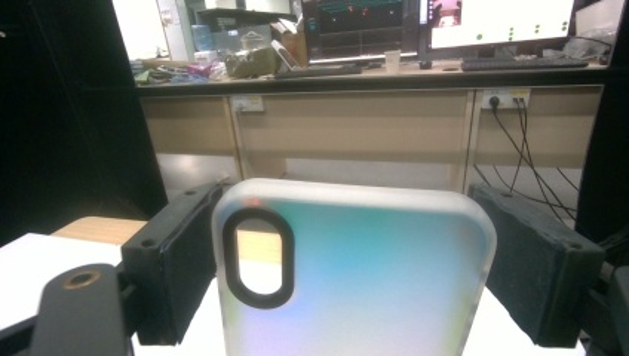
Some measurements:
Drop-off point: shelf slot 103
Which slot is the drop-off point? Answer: The drop-off point is shelf slot 103.
What's the depth of the phone case @ [356, 284] in this frame? Answer: 0.3 ft.
Let me know the depth of point [371, 66]. Answer: 5.6 ft.
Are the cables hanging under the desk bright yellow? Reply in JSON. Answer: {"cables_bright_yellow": false, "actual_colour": "black"}
What's the spatial distance between point [269, 172] and the phone case @ [356, 284]? Answer: 6.2 ft.
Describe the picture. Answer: A gripper's jaws are around a translucent phone case with a cutout, with a cluttered desk holding monitors in the background.
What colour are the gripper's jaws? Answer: The gripper's jaws are black.
